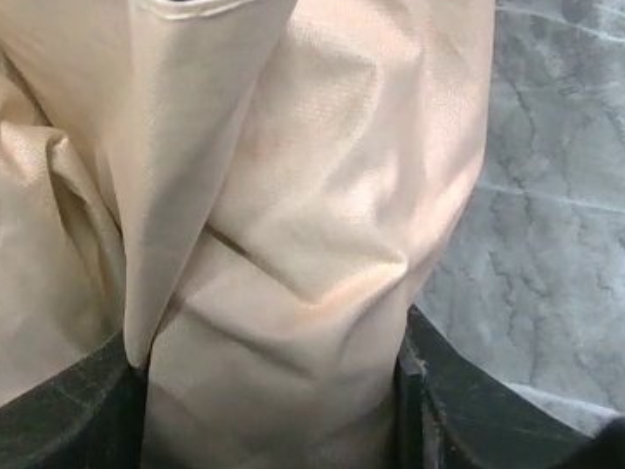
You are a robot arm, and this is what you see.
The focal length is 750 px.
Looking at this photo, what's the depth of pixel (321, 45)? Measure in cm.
8.7
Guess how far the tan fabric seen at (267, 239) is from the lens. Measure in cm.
9.1
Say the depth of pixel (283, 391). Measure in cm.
9.6
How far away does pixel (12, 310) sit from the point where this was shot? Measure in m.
0.121
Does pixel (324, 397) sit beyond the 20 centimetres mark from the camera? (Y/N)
N.
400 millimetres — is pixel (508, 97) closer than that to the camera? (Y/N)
Y.
